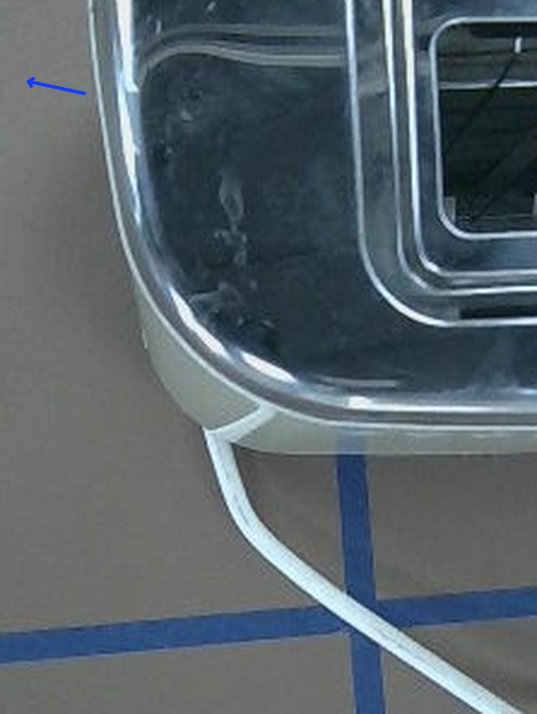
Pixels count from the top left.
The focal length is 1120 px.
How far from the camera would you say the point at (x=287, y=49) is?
7.7 inches
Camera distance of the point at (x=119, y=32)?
7.7 inches
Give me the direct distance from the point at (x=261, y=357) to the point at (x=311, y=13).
2.3 inches
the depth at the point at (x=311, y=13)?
7.7 inches
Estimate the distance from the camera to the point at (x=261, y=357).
7.6 inches
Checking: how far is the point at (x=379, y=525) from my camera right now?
14.5 inches
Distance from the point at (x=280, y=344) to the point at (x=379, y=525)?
7.4 inches
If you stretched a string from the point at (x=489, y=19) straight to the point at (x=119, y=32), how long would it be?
2.5 inches
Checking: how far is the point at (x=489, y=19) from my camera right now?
7.9 inches
